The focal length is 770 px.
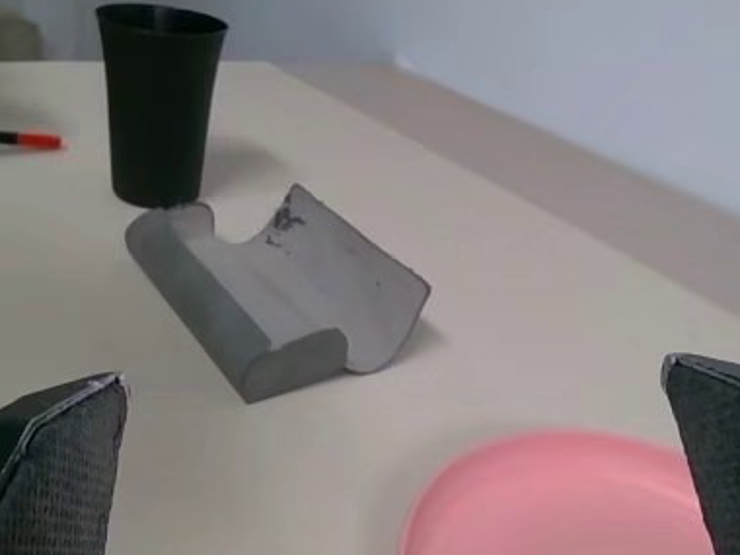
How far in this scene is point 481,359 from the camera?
16.93 inches

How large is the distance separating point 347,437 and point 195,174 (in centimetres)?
25.8

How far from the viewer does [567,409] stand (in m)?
0.404

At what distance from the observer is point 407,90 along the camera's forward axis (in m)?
0.904

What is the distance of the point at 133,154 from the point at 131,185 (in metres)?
0.024

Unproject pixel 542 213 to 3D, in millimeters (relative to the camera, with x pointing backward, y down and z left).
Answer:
(-644, -51, -140)

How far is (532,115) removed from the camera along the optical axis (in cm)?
88.5

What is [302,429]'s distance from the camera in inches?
14.02

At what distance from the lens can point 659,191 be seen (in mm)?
745

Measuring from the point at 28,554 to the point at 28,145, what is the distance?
1.899 feet

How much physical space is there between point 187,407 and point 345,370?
3.40 inches

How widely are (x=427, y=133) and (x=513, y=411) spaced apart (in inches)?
17.45

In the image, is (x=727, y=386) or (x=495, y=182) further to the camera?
(x=495, y=182)

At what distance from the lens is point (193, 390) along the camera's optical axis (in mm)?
368

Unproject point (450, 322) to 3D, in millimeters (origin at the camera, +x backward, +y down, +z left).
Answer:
(-458, 27, -47)

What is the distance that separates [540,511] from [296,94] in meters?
0.602

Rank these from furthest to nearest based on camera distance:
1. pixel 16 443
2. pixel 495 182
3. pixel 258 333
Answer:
pixel 495 182 > pixel 258 333 > pixel 16 443

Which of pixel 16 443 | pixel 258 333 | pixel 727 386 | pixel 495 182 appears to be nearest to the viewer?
pixel 16 443

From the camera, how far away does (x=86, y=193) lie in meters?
0.536

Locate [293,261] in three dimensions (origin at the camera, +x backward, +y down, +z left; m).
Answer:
(-0.485, -0.009, 0.049)

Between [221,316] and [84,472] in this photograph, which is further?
[221,316]

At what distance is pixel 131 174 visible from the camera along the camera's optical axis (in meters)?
0.508
